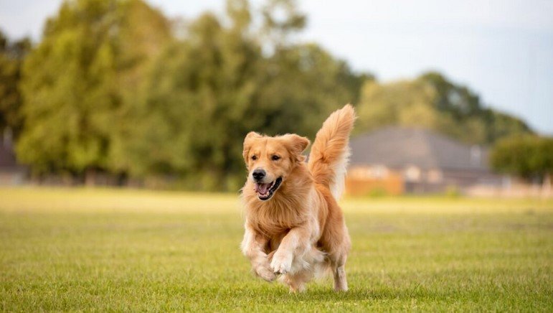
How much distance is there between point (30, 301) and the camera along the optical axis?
725cm

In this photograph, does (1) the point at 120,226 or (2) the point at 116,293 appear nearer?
(2) the point at 116,293

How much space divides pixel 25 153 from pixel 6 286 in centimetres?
6549

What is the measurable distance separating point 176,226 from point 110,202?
16.5m

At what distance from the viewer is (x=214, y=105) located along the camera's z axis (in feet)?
178

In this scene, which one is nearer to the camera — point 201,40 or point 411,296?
point 411,296

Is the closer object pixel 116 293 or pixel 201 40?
pixel 116 293

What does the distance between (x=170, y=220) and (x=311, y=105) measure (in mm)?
36686

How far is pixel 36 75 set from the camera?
71188mm

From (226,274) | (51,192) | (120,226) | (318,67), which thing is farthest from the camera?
(318,67)

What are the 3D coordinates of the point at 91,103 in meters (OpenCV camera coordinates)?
(-16.62, -4.80, 67.19)

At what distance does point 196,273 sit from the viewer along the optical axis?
32.3 feet

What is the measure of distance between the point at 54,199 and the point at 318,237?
31.0m

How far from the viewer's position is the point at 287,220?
7957mm

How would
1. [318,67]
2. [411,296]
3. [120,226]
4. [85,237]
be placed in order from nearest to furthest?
1. [411,296]
2. [85,237]
3. [120,226]
4. [318,67]

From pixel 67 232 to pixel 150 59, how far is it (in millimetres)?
43784

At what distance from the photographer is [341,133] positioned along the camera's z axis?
9828 millimetres

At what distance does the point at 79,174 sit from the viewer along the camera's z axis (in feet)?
248

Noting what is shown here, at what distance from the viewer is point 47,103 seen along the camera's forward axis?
68375mm

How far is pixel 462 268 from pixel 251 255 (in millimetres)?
4370

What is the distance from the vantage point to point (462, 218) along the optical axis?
971 inches

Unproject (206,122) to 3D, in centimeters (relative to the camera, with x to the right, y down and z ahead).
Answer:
(-509, -249, 5478)

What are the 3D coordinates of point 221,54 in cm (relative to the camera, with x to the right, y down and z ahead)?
(-402, -754, 5516)
